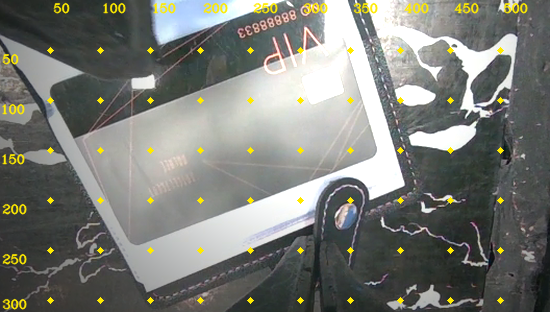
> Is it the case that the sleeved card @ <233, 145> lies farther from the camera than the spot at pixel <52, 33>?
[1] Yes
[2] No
[1]
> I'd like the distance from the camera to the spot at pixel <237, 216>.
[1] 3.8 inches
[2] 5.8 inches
[2]
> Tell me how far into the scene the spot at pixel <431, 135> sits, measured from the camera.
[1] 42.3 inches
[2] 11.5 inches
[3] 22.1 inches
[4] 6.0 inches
[4]
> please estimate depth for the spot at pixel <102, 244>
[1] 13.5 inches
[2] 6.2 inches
[2]
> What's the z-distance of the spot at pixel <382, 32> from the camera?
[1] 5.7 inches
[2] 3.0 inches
[1]
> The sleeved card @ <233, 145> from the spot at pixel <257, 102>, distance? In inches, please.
0.6 inches
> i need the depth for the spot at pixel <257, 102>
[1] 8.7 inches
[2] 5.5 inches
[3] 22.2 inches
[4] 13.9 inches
[2]
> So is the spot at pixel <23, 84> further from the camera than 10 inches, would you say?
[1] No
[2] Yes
[1]
